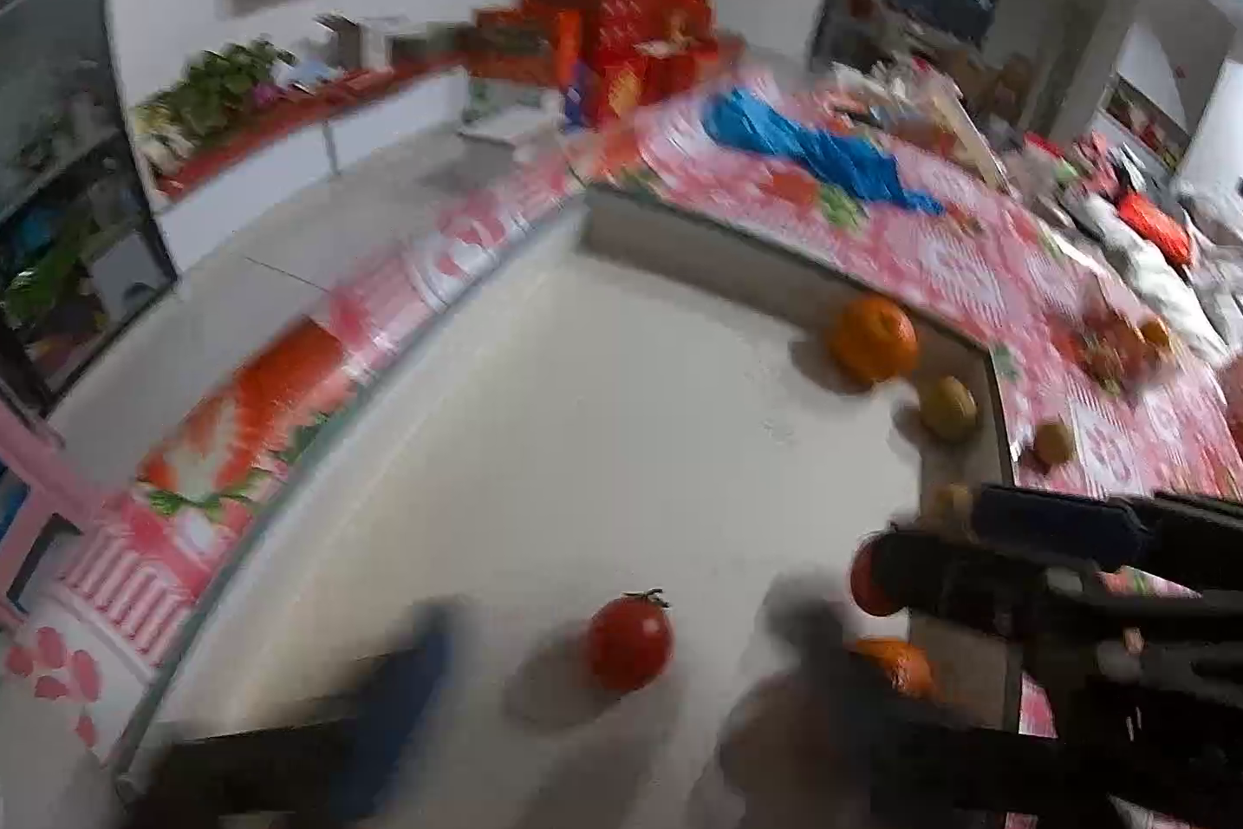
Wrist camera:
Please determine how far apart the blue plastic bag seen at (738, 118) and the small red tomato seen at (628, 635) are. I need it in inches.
16.3 inches.
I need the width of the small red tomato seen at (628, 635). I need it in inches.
0.8 inches.
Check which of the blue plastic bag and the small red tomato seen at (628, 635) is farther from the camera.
The blue plastic bag.
